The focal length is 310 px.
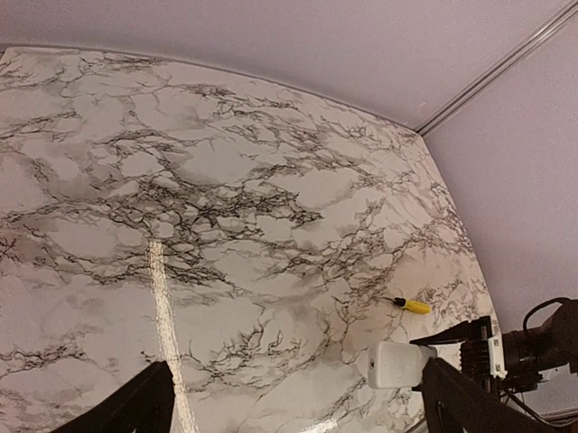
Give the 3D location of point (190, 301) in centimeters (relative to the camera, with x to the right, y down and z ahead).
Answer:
(-11.8, 8.9, 32.4)

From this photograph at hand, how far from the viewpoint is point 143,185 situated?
1.156 feet

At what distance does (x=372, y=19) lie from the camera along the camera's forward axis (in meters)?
0.53

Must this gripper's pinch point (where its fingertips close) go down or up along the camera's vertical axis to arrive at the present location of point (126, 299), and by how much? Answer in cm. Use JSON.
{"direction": "down", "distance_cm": 2.9}

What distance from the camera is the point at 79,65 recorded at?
0.36m

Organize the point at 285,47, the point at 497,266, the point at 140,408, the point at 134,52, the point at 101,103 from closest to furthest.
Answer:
the point at 140,408, the point at 101,103, the point at 134,52, the point at 285,47, the point at 497,266

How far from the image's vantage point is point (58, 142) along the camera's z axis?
0.30 meters

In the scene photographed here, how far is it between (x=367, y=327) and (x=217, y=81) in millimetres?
500

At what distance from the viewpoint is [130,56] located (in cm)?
42.7

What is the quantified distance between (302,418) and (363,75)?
71.8 cm

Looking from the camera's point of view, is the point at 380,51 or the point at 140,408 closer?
the point at 140,408

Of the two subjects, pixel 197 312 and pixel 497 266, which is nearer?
pixel 197 312

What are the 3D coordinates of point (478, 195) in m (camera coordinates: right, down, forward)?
(0.556, -0.084, 0.810)

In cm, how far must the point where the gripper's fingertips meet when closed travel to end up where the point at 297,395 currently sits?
29.2

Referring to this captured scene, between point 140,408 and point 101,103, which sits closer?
point 140,408

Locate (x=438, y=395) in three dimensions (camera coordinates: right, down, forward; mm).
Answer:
(48, 58, 84)

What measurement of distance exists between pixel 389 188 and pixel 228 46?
45.3 cm

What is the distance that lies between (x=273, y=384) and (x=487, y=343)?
0.24 metres

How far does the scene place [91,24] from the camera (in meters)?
0.37

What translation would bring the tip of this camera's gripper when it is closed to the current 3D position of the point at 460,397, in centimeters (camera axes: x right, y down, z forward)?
(4.7, -0.2, -2.3)

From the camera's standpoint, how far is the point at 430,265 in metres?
0.62

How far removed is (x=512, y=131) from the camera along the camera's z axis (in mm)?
710

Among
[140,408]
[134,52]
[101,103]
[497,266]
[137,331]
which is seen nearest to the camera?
[140,408]

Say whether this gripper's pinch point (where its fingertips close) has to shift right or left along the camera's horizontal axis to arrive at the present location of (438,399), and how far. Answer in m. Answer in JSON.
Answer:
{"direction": "right", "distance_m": 0.047}

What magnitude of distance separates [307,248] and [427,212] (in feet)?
1.35

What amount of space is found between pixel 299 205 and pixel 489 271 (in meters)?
0.65

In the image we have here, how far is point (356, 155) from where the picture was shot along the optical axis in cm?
64.1
